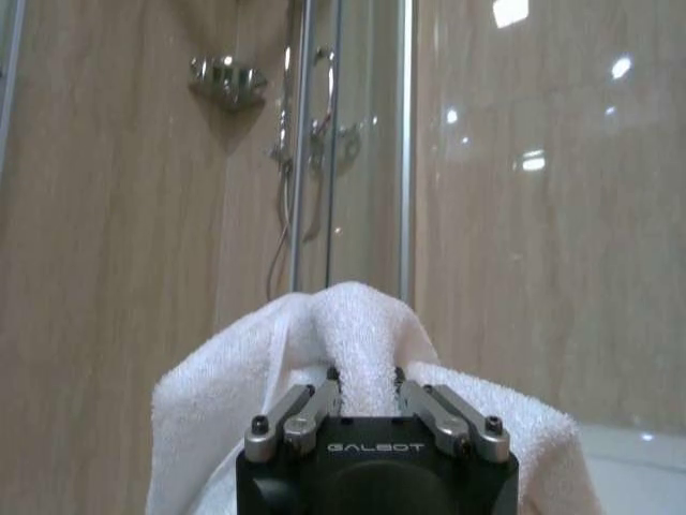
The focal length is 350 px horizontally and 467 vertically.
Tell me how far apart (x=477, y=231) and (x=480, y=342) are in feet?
0.789

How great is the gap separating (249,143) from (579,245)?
130.8 centimetres

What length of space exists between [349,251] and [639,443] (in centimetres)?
84.6

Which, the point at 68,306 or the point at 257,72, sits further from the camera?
the point at 257,72

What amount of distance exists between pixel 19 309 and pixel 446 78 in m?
1.384

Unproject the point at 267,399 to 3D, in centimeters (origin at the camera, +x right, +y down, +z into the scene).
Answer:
(-4.7, 6.4, 20.7)

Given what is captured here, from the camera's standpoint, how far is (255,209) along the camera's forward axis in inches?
59.31

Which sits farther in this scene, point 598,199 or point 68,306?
point 68,306

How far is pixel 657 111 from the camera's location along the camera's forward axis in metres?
0.836

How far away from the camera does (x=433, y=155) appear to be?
1.116 meters

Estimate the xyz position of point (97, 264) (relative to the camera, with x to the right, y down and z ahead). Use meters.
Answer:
(-0.839, 0.022, 1.169)

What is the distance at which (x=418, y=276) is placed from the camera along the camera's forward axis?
108.4cm

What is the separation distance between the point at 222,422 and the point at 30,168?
123.0cm

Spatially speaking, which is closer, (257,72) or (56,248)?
(56,248)

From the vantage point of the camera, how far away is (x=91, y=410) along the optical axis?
3.733ft

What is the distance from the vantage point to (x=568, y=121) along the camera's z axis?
36.65 inches

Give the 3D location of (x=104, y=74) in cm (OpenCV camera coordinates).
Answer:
(-84.2, -47.5, 121.5)

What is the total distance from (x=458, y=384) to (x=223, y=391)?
140mm

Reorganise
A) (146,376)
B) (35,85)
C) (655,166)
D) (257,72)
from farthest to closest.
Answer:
1. (257,72)
2. (146,376)
3. (35,85)
4. (655,166)

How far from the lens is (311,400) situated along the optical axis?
0.518ft

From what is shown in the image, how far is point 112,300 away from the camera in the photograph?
1204 millimetres

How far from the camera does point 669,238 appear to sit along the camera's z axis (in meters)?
0.791

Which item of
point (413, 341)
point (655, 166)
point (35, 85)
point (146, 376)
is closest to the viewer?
point (413, 341)
